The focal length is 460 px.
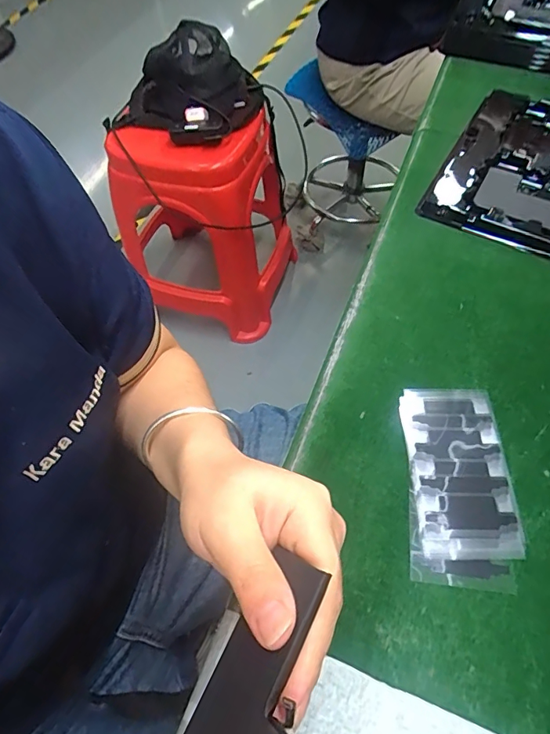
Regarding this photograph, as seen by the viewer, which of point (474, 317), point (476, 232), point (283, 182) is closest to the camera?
point (474, 317)

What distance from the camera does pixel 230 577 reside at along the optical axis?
0.173 meters

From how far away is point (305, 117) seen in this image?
118.6 cm

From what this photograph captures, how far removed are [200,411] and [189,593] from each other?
267mm

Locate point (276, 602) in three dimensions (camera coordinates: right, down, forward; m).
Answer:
(0.001, 0.083, 0.162)

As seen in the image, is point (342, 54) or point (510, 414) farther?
point (342, 54)

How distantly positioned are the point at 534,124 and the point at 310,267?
3.650 ft

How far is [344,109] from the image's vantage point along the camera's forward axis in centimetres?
107.6

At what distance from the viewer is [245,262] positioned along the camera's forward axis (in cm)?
107.7

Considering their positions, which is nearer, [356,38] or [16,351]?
[16,351]

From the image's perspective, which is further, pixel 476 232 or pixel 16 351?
pixel 476 232

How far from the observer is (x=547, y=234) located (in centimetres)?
37.7

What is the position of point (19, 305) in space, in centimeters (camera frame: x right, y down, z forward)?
(-12.1, -2.9, 22.0)

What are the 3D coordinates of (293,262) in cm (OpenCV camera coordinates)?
(5.8, -32.5, 142.0)

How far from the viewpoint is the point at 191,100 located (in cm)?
91.6

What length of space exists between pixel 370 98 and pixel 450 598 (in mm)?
1097

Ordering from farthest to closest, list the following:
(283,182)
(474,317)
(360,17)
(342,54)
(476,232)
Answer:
(283,182) → (342,54) → (360,17) → (476,232) → (474,317)

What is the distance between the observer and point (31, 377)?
23.5cm

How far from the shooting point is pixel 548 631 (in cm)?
23.3

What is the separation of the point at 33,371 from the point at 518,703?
28.8 cm

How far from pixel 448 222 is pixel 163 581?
1.401 feet

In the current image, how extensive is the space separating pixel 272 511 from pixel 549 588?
169mm

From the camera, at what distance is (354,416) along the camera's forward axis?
30.0 centimetres
